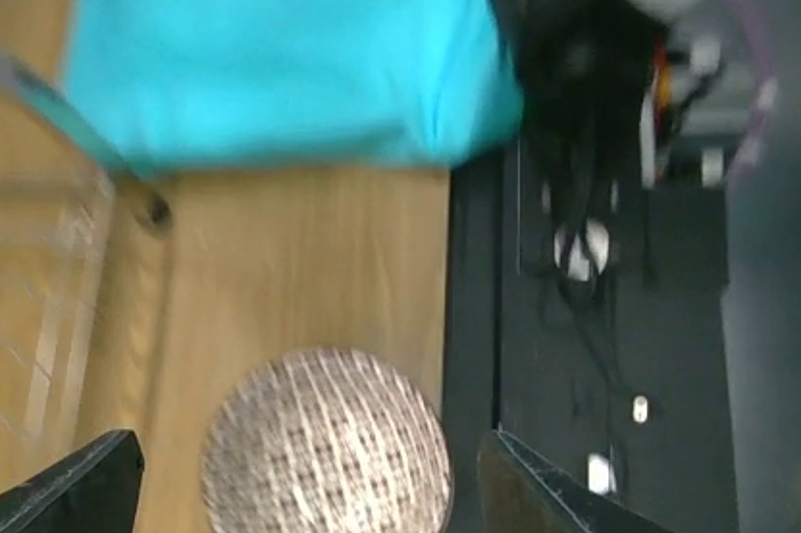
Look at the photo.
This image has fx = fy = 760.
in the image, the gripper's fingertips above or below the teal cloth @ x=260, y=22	below
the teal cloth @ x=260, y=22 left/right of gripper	left
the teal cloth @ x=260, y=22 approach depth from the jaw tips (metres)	0.40
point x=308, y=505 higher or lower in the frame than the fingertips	lower
